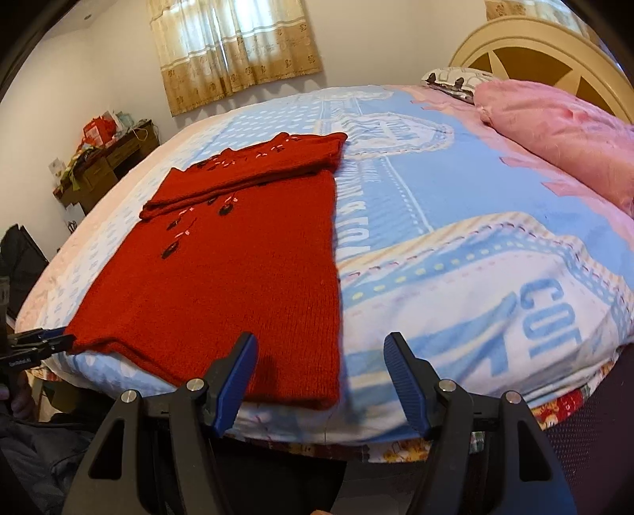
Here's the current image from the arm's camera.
What's the distance to pixel <131, 312> from the camera position? Tell me briefly. Answer: The depth is 6.8in.
So how far is pixel <209, 205> from pixel <283, 94>? Tell me briefly. Answer: Just about 82.6in.
Tell me by how much pixel <209, 205> is farther from the camera than pixel <361, 374>. Tell me briefly. Answer: Pixel <209, 205> sits 8.0in further back.
please estimate depth for pixel <283, 94>
Tell me briefly. Answer: Its depth is about 69.3in.
Please tell me the depth of pixel <452, 267> as seen from the camera. Tell me briefly. Answer: The depth is 5.5in.
